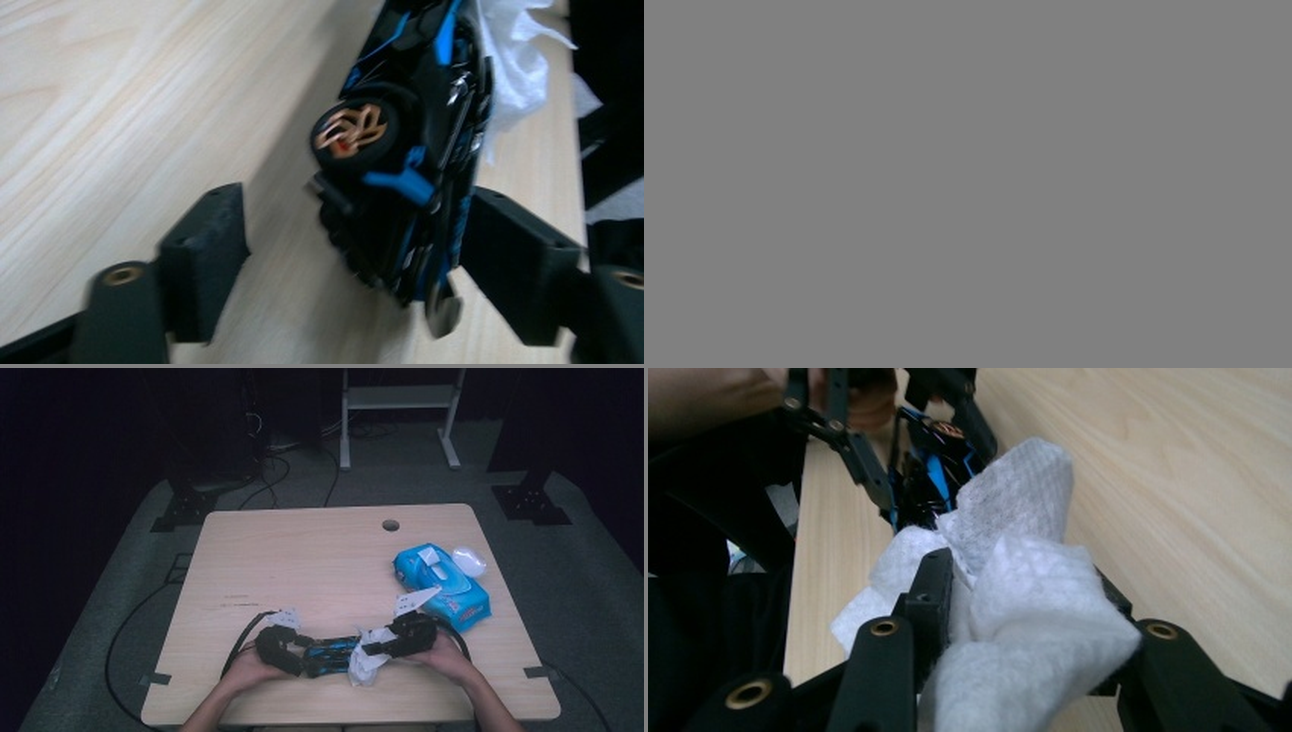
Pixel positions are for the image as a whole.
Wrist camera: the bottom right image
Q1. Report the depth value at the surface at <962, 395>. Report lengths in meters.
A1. 0.200m.

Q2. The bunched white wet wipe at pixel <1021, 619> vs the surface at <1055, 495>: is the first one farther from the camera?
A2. No

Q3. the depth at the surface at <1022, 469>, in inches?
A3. Its depth is about 4.1in.

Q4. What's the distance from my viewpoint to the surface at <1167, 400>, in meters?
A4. Estimated at 0.215m.

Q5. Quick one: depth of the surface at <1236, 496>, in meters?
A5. It's roughly 0.159m from the lens.

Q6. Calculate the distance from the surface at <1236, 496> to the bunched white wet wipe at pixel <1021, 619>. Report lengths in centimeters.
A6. 15.1cm or so.

